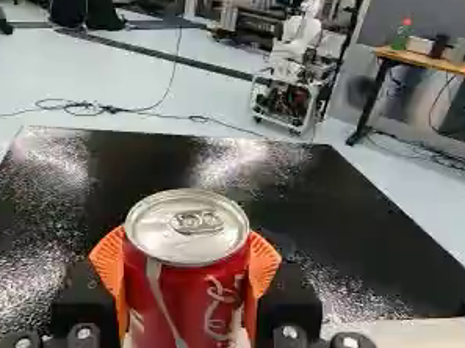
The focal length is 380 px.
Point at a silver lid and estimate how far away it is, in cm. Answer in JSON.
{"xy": [180, 226], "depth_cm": 18.0}
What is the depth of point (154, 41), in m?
5.303
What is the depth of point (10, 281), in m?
0.301
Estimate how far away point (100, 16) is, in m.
5.391
